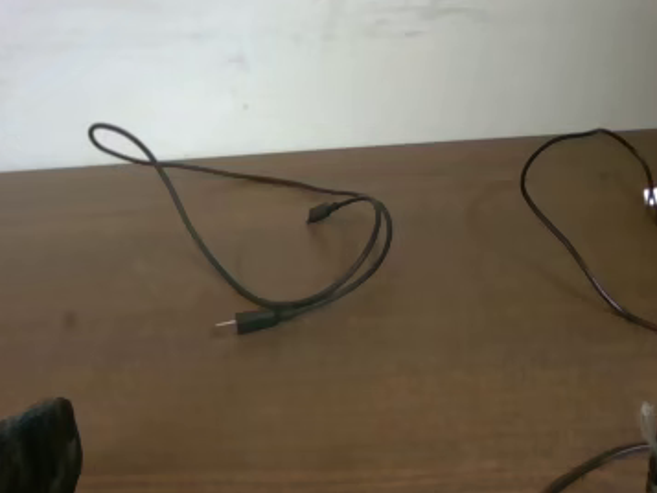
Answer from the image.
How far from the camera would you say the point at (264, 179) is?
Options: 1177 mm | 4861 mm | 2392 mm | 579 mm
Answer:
579 mm
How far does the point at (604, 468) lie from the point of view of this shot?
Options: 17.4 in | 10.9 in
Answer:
10.9 in
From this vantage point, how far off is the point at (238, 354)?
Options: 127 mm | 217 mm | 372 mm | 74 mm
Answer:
372 mm
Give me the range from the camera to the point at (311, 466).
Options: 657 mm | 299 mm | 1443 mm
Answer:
299 mm
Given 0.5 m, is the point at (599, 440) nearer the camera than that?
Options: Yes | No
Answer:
Yes
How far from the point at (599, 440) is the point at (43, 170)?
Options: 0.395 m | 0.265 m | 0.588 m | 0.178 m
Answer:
0.588 m
